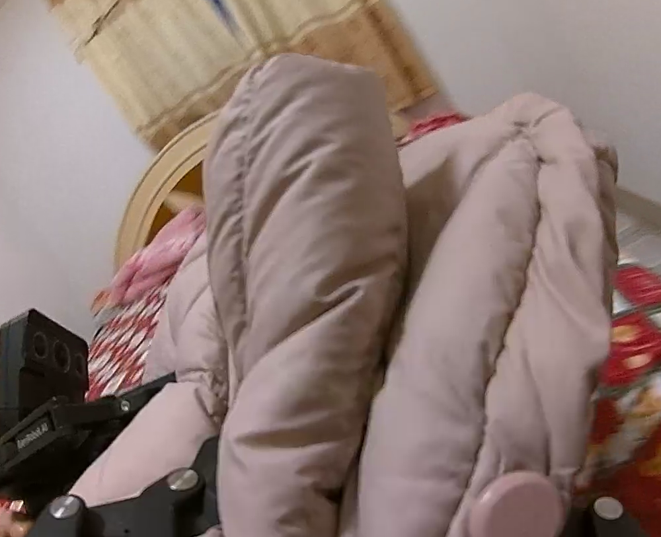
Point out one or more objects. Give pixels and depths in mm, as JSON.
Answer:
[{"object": "round button", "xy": [517, 520], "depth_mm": 50}]

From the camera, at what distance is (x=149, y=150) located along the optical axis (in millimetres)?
1900

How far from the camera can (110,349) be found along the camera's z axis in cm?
108.3

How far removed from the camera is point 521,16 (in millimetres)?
1270

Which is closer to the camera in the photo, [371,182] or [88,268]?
[371,182]

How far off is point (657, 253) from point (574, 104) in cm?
67.1

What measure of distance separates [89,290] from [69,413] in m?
2.485

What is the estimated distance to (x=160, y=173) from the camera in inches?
63.04

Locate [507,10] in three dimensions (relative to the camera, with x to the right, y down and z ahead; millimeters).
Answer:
(728, -1101, 1337)

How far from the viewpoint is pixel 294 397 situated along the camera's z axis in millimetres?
67

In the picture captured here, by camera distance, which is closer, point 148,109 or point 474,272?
point 474,272

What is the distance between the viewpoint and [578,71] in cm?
115.6

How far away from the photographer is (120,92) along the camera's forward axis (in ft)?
5.789

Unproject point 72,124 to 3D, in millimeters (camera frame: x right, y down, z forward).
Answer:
(-1414, -826, 1814)

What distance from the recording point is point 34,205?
195.6 centimetres

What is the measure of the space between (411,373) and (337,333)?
0.015 m

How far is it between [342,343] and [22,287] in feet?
8.684

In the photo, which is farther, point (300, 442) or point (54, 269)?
point (54, 269)
